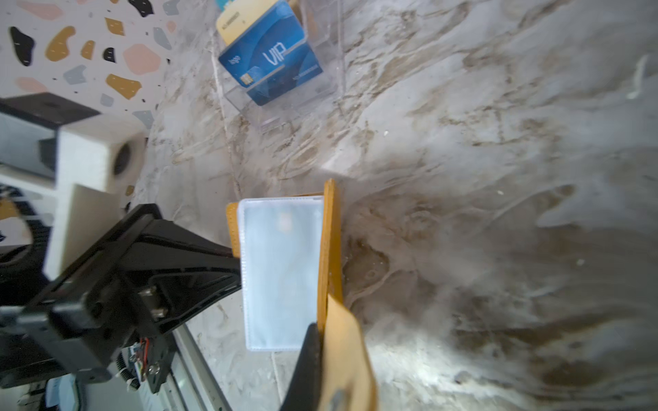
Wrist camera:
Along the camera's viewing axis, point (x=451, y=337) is 12.2 centimetres out.
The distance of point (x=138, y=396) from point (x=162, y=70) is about 57.6 centimetres.
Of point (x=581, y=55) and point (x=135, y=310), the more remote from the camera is point (x=135, y=310).
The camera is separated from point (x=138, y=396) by 33.1 centimetres.
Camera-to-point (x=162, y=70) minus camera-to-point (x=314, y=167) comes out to 31.7 centimetres.
